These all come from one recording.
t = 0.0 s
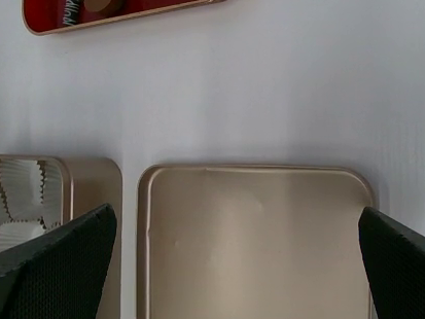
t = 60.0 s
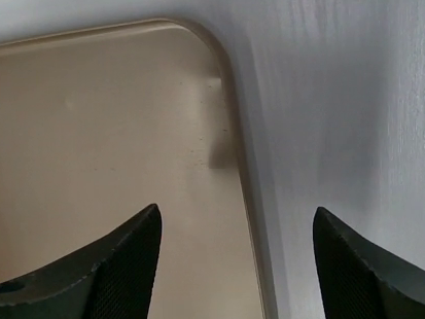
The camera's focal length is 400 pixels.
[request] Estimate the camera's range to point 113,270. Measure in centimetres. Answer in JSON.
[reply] {"result_cm": 9.5}
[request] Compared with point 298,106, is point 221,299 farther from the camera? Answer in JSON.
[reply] {"result": true}
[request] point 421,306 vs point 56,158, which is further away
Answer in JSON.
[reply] {"result": "point 56,158"}
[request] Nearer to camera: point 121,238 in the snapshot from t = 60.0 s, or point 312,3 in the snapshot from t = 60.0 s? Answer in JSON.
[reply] {"result": "point 121,238 in the snapshot from t = 60.0 s"}
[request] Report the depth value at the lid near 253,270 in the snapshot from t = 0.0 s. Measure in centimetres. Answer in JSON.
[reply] {"result_cm": 28.8}
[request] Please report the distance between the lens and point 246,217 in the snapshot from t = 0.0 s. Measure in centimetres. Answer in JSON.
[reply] {"result_cm": 29.2}
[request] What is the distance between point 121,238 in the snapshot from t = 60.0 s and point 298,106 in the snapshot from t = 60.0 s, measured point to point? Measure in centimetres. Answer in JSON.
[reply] {"result_cm": 8.0}
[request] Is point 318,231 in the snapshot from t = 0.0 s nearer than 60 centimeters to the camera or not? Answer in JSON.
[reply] {"result": true}
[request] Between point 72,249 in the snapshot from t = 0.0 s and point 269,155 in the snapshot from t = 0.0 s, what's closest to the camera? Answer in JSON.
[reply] {"result": "point 72,249 in the snapshot from t = 0.0 s"}
